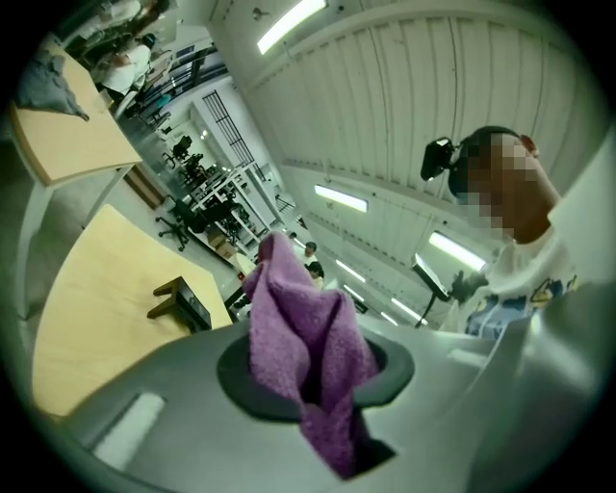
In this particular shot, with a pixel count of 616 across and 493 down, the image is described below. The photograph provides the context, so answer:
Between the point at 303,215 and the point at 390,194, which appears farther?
the point at 303,215

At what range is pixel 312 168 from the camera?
2.495m

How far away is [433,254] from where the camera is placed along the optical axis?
1.831 metres

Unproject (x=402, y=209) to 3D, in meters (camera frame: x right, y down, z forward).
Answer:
(1.307, -0.457, 1.780)

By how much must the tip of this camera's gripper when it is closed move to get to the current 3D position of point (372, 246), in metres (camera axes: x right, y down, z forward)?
(1.420, 0.022, 2.933)

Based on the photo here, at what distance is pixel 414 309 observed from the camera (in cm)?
346.1

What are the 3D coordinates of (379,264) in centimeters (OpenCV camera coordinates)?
(173.9, 52.7, 330.5)

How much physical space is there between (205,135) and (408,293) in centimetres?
967.6

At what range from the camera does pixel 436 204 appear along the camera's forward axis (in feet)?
4.086

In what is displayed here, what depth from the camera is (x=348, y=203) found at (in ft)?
6.859

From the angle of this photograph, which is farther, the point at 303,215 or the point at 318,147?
the point at 303,215

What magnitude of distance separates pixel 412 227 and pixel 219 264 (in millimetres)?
3445

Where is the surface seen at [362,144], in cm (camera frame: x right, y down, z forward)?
(66.7, -119.8, 153.2)

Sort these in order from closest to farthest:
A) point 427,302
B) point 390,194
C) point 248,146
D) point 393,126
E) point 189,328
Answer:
point 189,328
point 393,126
point 390,194
point 427,302
point 248,146

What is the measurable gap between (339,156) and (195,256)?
2.686 metres

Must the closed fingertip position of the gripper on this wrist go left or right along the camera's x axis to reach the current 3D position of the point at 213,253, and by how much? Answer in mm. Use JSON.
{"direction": "left", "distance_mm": 1956}

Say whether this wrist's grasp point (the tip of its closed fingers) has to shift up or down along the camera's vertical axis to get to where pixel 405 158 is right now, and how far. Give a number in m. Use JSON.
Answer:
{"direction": "up", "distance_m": 0.953}

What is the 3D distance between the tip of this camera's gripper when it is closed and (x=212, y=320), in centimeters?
50.4

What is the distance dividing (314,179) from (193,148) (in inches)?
243.49

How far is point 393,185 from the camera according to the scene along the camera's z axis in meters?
1.591

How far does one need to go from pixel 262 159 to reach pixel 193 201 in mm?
6305

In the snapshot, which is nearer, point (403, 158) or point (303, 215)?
point (403, 158)

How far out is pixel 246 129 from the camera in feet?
17.821

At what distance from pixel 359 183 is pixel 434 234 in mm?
1160

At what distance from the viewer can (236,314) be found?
177.3cm

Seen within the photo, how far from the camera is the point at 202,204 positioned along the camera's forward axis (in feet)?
7.065

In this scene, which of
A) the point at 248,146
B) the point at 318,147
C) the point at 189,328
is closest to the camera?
the point at 189,328
